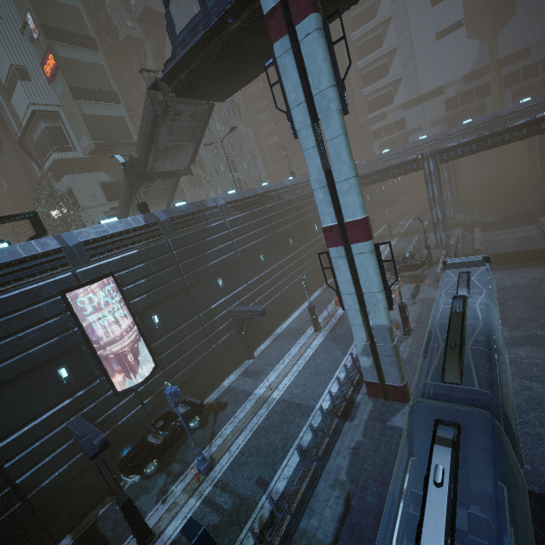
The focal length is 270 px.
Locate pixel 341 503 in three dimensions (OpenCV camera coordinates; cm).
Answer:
(280, 934, 1101)

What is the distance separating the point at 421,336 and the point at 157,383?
1835cm

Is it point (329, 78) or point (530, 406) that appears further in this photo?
point (530, 406)

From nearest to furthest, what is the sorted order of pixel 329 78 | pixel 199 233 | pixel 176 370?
pixel 329 78 < pixel 176 370 < pixel 199 233

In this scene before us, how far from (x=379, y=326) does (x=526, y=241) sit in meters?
30.5

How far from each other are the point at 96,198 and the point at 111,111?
1096 cm

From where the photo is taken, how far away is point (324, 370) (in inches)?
756

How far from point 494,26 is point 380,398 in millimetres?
105851

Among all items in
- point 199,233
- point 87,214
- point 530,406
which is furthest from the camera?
point 87,214

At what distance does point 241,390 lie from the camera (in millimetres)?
20094

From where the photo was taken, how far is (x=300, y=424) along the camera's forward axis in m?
15.4

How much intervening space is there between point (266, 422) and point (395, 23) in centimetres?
8083

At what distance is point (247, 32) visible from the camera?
1345cm

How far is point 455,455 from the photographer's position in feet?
21.4

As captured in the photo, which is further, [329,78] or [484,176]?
[484,176]

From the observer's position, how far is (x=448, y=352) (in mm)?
9688

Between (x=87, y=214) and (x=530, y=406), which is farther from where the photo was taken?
(x=87, y=214)

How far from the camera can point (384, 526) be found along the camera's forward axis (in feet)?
20.3

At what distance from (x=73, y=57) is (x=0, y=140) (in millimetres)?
20005

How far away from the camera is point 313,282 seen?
3450 cm

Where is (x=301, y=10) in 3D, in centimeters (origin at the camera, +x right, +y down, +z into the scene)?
(111, -992, 1032)

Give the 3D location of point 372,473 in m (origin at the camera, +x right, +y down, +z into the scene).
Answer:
(4.31, 8.64, 11.74)

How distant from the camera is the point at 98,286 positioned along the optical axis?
1555cm
